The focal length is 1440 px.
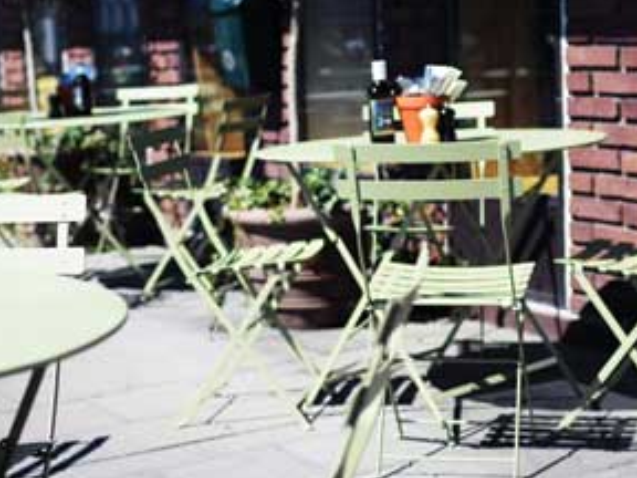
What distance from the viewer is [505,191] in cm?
377

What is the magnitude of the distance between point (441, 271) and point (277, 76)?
125 inches

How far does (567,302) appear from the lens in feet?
17.7

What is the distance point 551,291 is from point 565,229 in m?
0.26

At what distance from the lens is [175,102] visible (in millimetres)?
8159

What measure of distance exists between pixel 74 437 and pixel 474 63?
269cm

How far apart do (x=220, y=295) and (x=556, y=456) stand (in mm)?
2430

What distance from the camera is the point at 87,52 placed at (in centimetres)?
944

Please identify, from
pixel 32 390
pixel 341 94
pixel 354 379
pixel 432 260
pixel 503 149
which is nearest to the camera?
pixel 32 390

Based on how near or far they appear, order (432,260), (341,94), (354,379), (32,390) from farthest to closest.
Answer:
(341,94)
(432,260)
(354,379)
(32,390)

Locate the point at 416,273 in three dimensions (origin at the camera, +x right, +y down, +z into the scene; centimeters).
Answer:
(28, 10, 420)

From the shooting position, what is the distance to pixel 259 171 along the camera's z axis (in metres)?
7.46

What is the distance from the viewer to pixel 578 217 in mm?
5381

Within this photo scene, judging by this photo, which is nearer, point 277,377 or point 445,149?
point 445,149

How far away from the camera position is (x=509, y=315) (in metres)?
5.61

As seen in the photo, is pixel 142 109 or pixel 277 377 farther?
pixel 142 109

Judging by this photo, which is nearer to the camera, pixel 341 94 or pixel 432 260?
pixel 432 260

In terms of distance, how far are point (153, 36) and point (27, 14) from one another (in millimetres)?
1029

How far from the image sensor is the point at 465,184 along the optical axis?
150 inches

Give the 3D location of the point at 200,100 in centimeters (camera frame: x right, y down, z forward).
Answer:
(-62, -73, 751)

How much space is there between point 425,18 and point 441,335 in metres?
1.40

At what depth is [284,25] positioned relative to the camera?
23.3 feet

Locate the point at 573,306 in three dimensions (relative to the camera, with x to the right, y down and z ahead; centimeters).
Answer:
(94, 25, 536)
